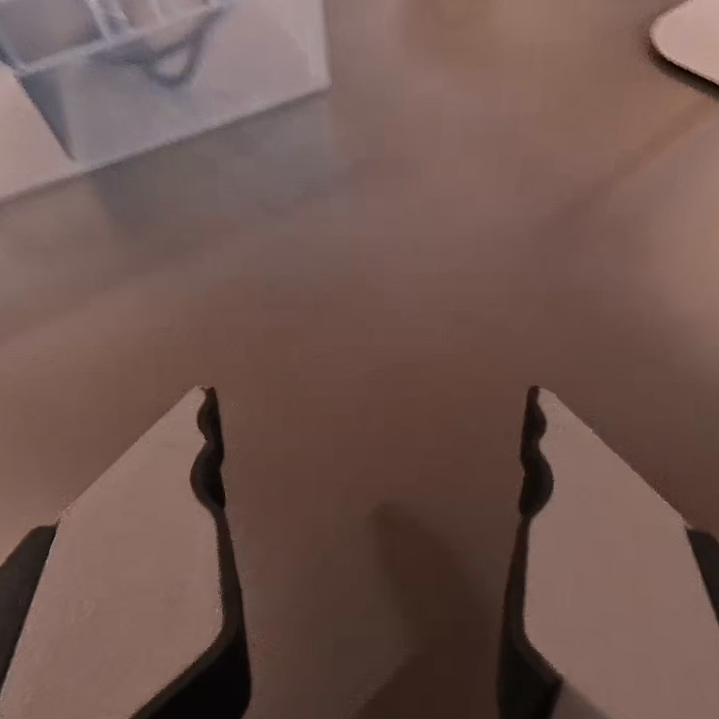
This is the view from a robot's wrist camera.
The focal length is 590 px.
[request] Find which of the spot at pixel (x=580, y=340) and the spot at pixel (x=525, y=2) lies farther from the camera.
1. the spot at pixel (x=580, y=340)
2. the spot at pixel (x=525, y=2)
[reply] 2. the spot at pixel (x=525, y=2)
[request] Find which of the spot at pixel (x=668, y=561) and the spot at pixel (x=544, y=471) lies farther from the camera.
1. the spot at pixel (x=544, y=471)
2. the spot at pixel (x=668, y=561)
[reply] 1. the spot at pixel (x=544, y=471)
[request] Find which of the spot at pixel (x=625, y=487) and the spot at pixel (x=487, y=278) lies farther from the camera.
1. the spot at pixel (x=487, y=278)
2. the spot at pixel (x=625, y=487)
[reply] 1. the spot at pixel (x=487, y=278)
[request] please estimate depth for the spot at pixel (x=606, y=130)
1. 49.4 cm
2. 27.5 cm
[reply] 2. 27.5 cm
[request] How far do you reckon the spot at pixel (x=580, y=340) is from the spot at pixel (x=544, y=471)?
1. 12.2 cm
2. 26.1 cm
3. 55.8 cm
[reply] 1. 12.2 cm
